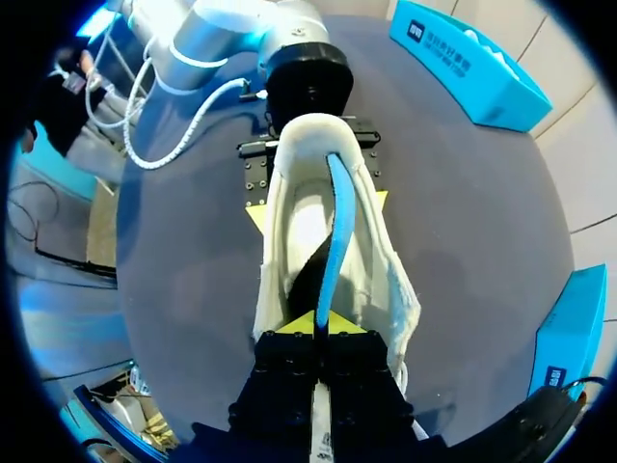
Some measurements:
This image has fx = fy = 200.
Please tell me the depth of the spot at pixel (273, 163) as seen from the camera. 16.9 cm
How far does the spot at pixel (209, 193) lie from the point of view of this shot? 20.9 cm
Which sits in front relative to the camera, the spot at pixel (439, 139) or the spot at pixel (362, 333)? The spot at pixel (362, 333)
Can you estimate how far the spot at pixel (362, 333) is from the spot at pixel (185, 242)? 21.1 cm
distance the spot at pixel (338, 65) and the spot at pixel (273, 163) 10.1 cm
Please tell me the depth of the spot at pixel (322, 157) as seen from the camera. 11.6 cm
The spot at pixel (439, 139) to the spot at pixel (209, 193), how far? 31.9 cm
